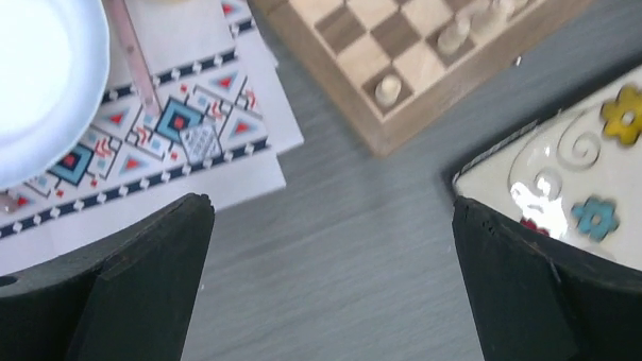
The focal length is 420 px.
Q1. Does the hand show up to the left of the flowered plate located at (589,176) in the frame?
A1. Yes.

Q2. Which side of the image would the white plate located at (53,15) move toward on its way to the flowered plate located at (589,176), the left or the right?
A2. right

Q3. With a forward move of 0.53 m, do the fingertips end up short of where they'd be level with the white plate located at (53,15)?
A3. No.

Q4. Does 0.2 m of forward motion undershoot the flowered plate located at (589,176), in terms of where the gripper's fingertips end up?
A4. No.

